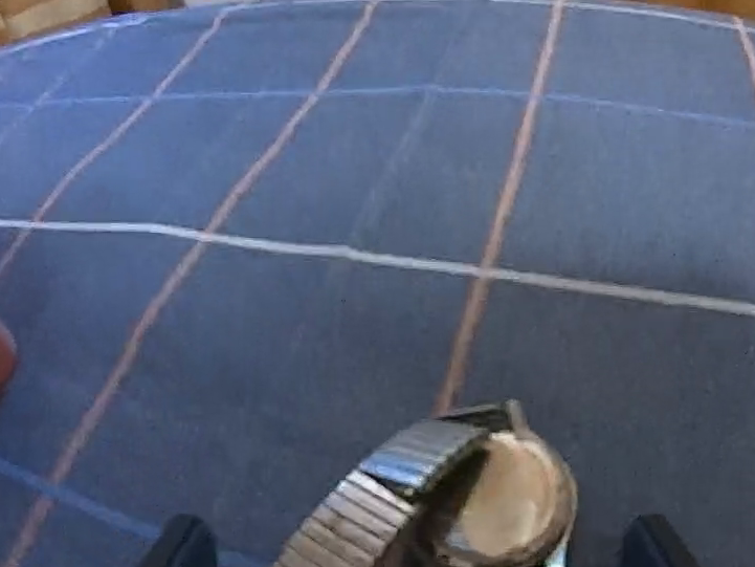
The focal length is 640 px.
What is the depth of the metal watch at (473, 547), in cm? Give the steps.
Physical span ≈ 2.9 cm
Endpoints: (414, 546), (566, 550)
Span in the image = √((566 − 414)² + (550 − 546)²) = 152 px
Distance = focal length × physical span ÷ span in the image = 640 × 2.9 ÷ 152 = 12.2 cm
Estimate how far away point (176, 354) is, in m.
0.167
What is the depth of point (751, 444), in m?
0.127
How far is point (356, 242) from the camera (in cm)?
18.5
